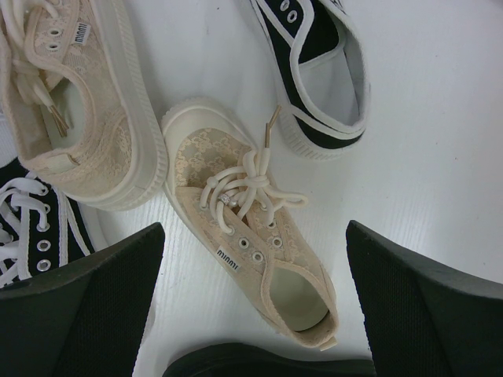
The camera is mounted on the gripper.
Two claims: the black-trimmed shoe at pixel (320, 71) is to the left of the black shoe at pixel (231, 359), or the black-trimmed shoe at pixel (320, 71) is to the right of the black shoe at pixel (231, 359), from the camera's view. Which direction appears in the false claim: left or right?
left

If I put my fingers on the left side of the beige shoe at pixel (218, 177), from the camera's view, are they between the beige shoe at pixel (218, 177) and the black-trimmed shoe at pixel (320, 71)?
no

